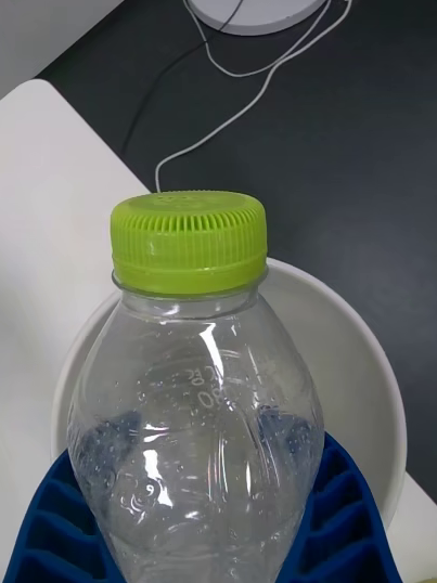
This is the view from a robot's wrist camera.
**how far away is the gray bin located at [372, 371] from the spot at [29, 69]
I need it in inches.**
Looks like 69.6 in.

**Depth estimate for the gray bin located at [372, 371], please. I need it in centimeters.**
Looks like 25.3 cm.

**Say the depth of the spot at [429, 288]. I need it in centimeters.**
It's about 119.6 cm away.

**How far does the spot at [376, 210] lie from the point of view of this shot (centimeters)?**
I'd estimate 127.8 cm.

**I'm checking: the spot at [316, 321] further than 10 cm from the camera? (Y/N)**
Y

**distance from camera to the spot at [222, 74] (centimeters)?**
148.7 cm, roughly.

